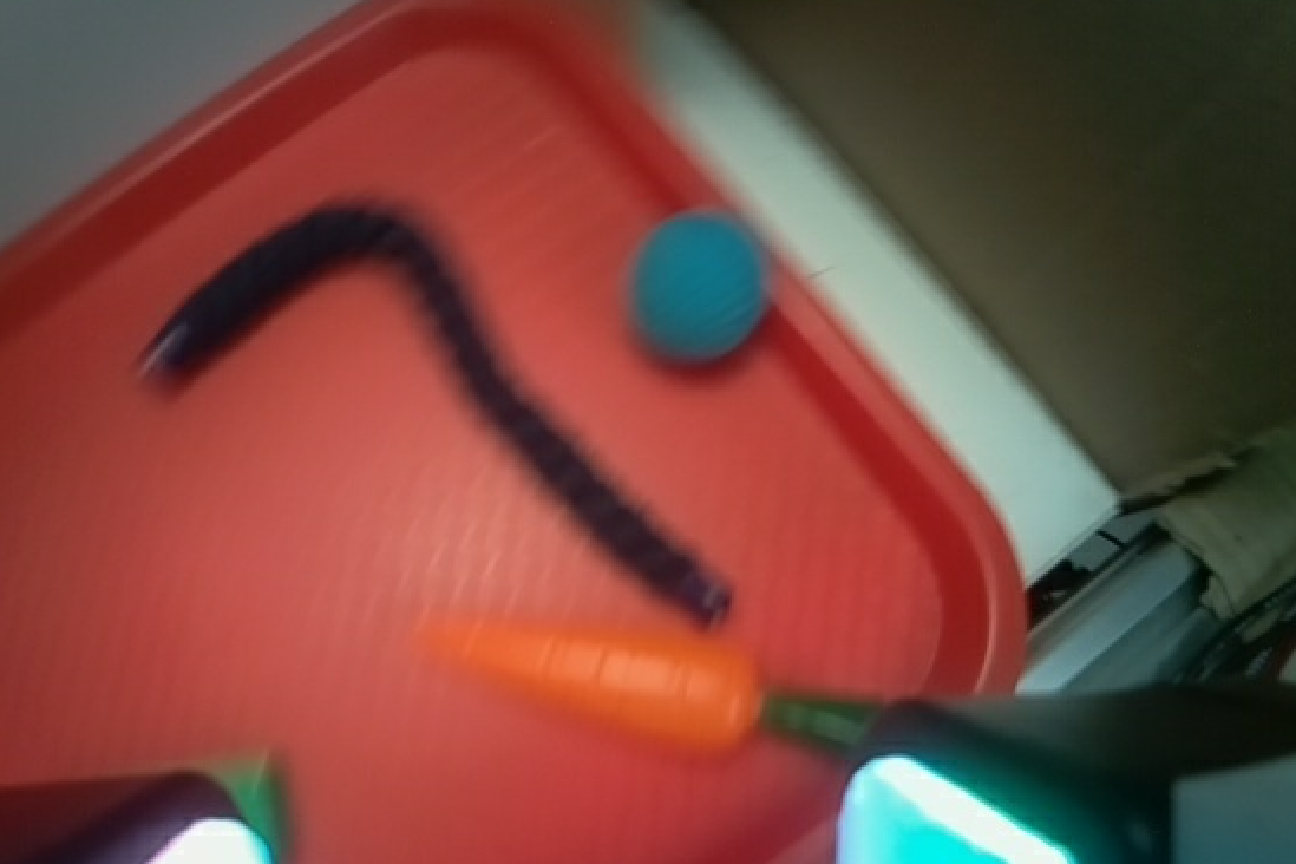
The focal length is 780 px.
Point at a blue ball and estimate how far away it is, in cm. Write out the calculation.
Location: (702, 272)
Endpoints: (698, 213), (698, 362)
Size in pixels = 362 - 213 = 149 px
Physical size ≈ 4.2 cm
Distance = focal length * physical size / size in pixels = 780 * 4.2 / 149 = 22.0 cm
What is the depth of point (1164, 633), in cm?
21.2
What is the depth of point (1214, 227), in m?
0.16
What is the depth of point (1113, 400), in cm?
21.1
